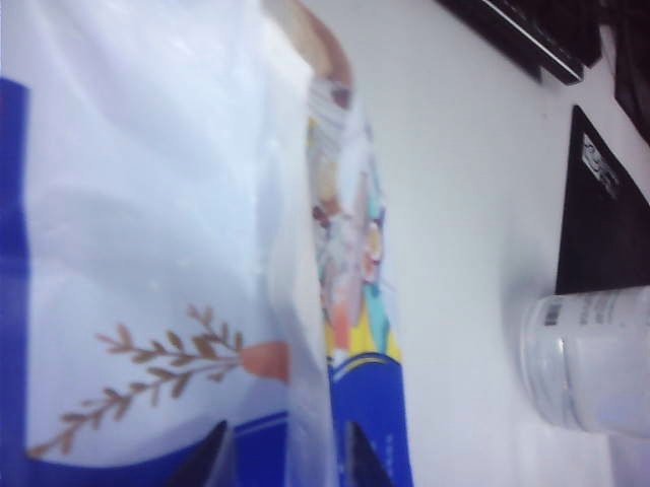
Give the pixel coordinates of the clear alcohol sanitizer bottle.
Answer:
(589, 355)

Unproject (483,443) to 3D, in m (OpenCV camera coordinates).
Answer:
(0.080, 0.106, 0.245)

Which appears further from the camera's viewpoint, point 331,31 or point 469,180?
point 469,180

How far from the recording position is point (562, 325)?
0.891ft

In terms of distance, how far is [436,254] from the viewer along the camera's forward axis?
25.1cm

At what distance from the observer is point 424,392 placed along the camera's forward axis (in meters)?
0.22

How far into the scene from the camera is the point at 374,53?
25.0cm

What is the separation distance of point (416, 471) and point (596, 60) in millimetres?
320

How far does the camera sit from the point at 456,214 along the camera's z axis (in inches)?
10.63

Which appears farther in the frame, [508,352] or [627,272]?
[627,272]

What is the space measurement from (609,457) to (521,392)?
0.402 feet

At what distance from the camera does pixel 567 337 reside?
0.27 meters

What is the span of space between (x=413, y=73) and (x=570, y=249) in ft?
0.62

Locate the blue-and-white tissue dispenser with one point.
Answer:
[153, 255]

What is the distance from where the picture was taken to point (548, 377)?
10.57 inches

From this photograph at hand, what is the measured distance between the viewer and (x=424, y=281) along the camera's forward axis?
0.24m

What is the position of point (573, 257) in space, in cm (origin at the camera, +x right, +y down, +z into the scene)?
(18.4, 1.0, 35.6)

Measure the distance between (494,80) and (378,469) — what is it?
0.31m

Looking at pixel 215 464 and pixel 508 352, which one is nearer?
pixel 215 464
